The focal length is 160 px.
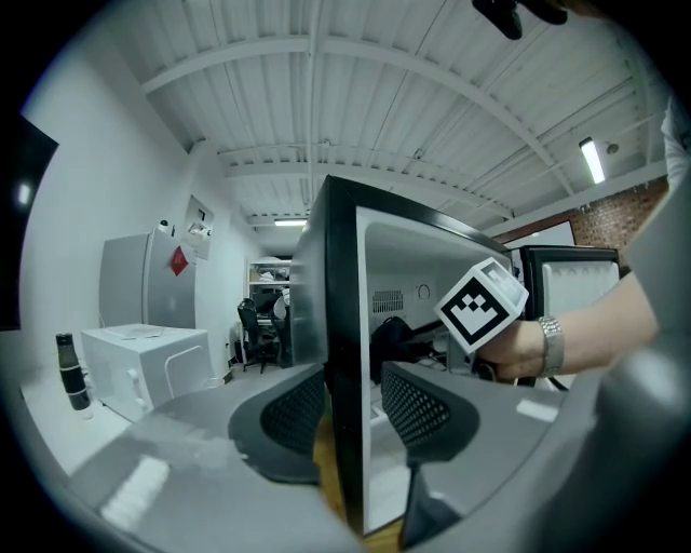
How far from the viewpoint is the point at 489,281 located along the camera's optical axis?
0.127m

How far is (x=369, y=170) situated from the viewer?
206.3cm

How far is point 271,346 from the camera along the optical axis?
2.340 m

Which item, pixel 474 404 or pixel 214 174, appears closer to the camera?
pixel 474 404

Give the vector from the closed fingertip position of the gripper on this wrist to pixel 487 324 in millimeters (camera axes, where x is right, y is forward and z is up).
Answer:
(120, 15, 12)

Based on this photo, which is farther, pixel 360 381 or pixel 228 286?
pixel 228 286

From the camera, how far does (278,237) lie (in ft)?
12.103

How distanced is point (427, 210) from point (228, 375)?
300.7 cm

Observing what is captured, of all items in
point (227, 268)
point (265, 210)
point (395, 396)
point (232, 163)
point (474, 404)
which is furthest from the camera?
point (265, 210)

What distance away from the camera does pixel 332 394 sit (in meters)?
0.096

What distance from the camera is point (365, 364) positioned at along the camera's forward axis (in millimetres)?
100

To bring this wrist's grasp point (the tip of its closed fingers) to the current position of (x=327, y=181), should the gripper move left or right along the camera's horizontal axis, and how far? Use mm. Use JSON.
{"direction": "left", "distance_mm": 25}

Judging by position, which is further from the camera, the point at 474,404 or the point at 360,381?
the point at 360,381

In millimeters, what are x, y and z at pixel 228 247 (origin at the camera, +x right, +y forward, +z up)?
(-1971, 2210, 527)

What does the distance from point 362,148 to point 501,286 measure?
90.82 inches

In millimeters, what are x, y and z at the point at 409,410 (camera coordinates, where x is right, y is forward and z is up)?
(30, 70, -69)

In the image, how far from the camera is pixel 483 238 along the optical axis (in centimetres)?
19.8

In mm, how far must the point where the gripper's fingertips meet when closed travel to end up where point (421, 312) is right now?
353

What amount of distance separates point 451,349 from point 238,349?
10.477ft

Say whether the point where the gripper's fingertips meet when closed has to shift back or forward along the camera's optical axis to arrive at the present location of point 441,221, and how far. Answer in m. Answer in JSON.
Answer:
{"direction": "forward", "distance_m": 0.039}

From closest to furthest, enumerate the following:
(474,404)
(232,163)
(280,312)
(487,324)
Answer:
(474,404) < (487,324) < (280,312) < (232,163)

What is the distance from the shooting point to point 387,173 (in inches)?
83.19

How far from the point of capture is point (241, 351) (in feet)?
7.632

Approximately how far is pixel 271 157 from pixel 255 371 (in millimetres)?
3142

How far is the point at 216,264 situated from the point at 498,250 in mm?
2628

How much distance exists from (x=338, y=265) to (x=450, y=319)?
0.446 ft

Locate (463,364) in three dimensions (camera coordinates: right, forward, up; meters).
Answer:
(0.124, 0.149, -0.093)
